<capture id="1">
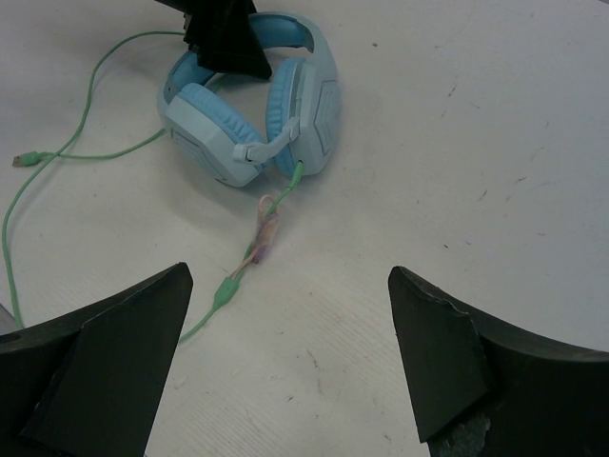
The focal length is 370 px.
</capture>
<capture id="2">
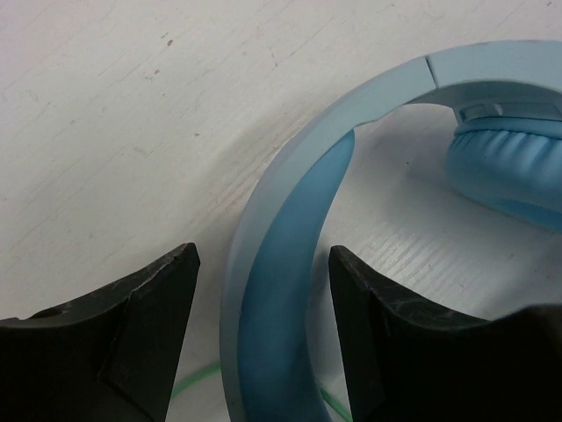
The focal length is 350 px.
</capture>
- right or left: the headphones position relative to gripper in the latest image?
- right
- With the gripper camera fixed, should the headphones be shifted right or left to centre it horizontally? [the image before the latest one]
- right
